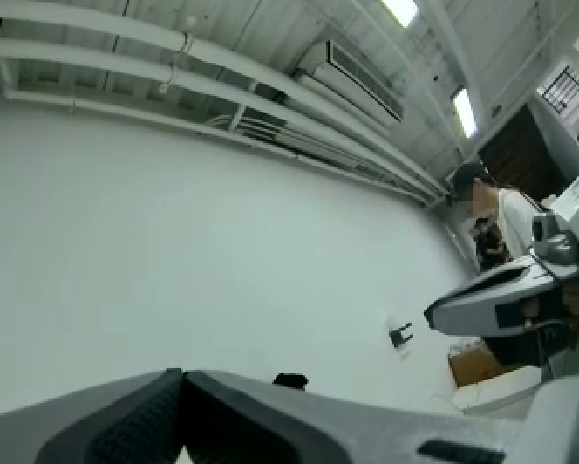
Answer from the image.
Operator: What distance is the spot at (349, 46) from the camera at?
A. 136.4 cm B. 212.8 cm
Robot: B
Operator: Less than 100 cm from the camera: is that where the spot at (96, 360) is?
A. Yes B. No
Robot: A
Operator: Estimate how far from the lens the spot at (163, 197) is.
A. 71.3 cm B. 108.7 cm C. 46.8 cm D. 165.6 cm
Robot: B
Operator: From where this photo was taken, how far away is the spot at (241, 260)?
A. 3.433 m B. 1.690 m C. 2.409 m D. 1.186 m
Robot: D
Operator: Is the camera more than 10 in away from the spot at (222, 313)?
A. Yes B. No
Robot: A
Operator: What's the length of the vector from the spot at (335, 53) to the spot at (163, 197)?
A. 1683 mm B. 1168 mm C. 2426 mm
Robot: A
